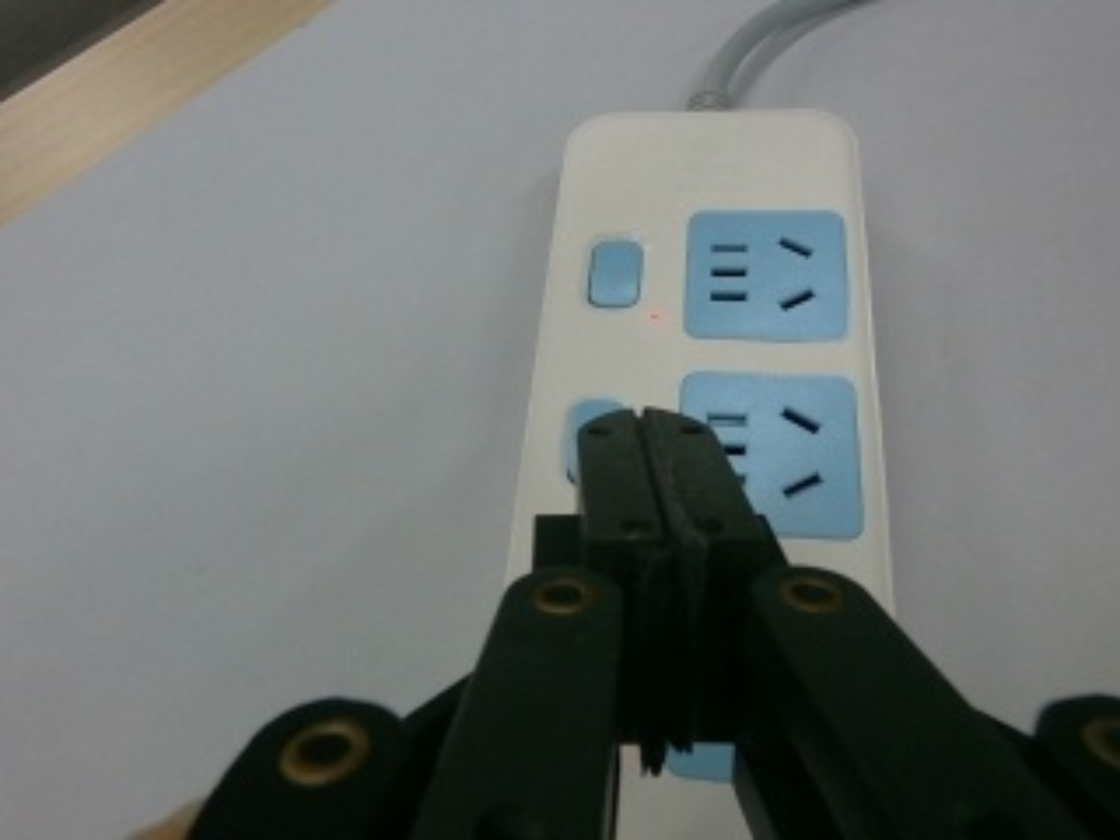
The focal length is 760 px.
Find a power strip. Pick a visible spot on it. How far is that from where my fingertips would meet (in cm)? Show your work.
Where the fingertips would meet: pixel (646, 463), depth ≈ 11.2 cm
Power strip: pixel (708, 288), depth ≈ 16.7 cm
Forward = object depth - fingertip depth = 16.7 - 11.2 = 5.5 cm
Right of the fingertips ≈ 1.9 cm
Down from the fingertips ≈ -3.5 cm
Distance = √(forward² + right² + down²) = √(5.5² + 1.9² + (-3.5)²) = 6.8 cm
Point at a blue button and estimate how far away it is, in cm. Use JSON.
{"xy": [617, 271], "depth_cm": 17.3}
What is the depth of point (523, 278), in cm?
21.2
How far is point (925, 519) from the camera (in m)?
0.169
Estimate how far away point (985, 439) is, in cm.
17.6
